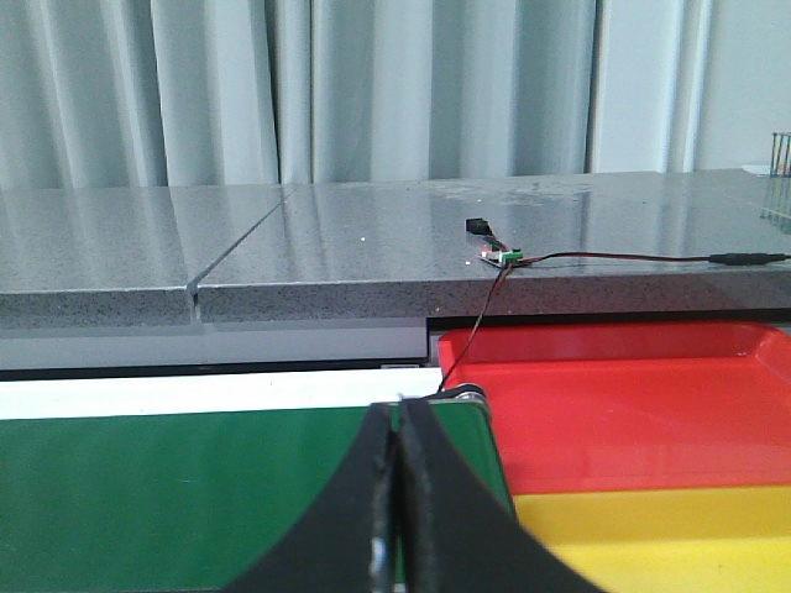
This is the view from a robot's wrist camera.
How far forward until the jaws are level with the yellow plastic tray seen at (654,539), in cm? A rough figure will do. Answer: ~20 centimetres
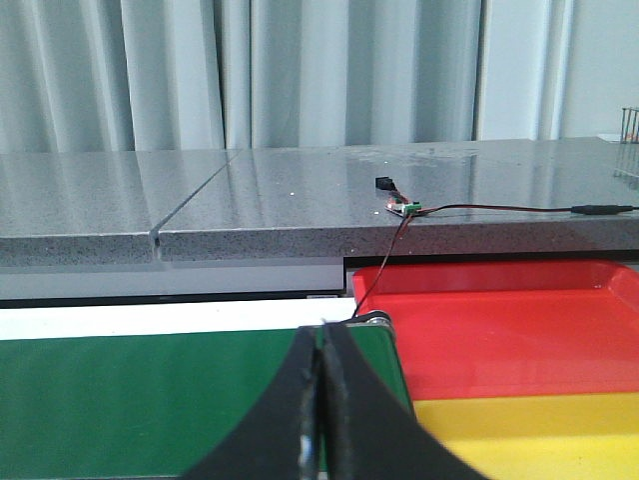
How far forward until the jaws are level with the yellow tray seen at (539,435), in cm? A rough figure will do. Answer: ~20 centimetres
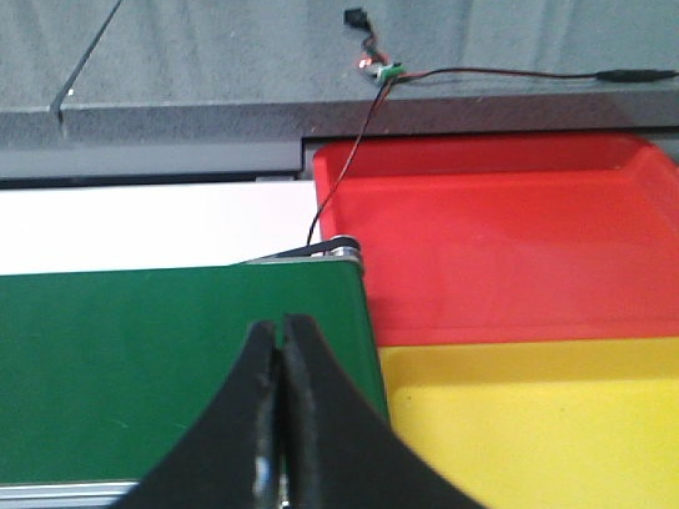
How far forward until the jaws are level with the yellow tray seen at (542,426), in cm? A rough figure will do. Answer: ~22 centimetres
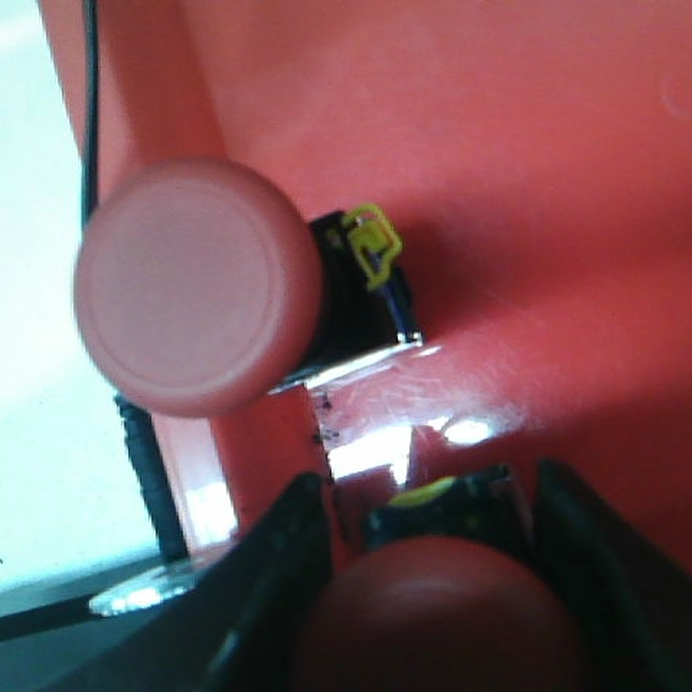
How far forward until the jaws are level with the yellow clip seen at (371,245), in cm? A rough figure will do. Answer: ~4 centimetres
